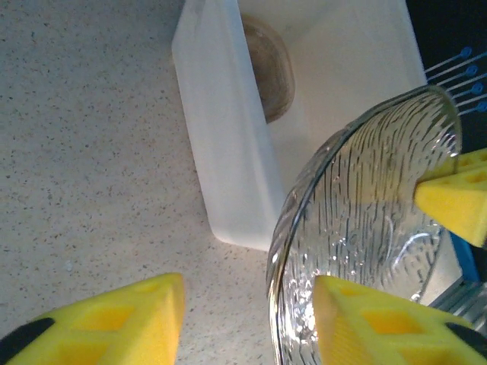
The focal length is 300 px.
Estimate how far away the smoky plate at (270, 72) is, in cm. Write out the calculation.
True size ≈ 12.9 cm
Opposite edges: (261, 21), (283, 114)
Apparent size = √((283 - 261)² + (114 - 21)²) = 96 px
Distance = focal length × true size / apparent size = 300 × 12.9 / 96 = 40.3 cm
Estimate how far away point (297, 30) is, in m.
0.435
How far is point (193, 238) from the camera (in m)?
0.351
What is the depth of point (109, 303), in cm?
7.1
